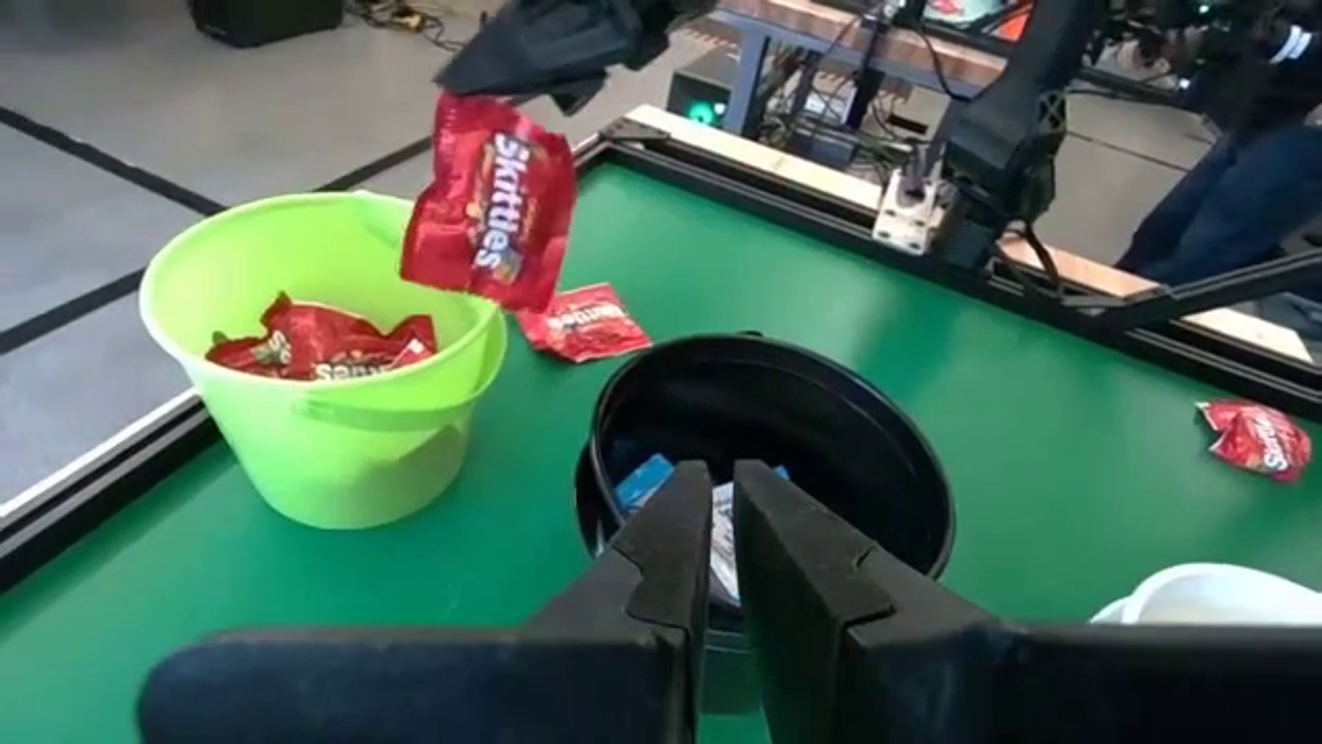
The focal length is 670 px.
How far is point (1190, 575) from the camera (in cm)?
25.7
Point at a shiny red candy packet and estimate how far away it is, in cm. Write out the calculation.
Position in the image: (488, 226)
Edges: (473, 292), (517, 111)
Apparent span = √((517 - 473)² + (292 - 111)²) = 186 px
True span ≈ 7.6 cm
Distance = focal length · true span / apparent span = 670 · 7.6 / 186 = 27.4 cm
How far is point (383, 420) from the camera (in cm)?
26.5
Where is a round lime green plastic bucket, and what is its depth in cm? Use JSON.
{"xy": [352, 445], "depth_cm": 27.4}
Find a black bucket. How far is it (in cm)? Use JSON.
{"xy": [717, 399], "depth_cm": 33.6}
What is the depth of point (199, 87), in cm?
254.6
